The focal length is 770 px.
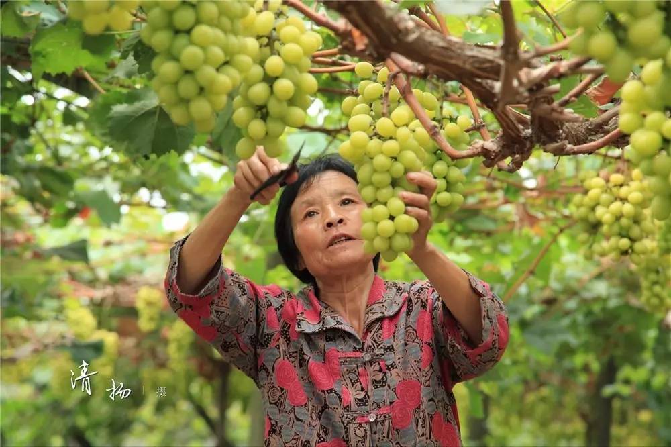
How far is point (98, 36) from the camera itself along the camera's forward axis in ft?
5.33

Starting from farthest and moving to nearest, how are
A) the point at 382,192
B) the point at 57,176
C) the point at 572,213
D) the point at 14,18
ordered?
the point at 57,176, the point at 572,213, the point at 14,18, the point at 382,192

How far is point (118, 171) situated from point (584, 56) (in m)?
3.25

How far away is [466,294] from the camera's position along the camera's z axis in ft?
5.28

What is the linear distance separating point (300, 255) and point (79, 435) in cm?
675

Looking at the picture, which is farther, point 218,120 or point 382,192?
point 218,120

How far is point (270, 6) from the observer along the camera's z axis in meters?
1.02

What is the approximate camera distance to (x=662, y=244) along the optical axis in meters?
2.32

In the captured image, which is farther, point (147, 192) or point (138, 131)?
point (147, 192)

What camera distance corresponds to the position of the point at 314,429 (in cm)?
177

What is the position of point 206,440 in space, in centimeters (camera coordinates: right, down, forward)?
(-200, 336, 1198)

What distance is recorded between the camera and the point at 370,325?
6.15ft

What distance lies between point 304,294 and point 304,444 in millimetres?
408

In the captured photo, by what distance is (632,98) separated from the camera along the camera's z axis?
875mm

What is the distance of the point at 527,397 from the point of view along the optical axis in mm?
7496

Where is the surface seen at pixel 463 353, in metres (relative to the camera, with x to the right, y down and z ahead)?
(0.28, 0.29, 1.71)

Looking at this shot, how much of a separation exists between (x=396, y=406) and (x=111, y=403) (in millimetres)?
5821

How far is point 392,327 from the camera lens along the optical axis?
6.14 feet

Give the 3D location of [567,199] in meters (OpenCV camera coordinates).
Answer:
(1.04, -0.11, 3.49)

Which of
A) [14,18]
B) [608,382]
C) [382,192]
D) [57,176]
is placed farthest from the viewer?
[608,382]

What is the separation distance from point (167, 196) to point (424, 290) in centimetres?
201

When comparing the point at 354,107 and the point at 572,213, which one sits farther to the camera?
the point at 572,213

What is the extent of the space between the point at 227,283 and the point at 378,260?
2.02ft
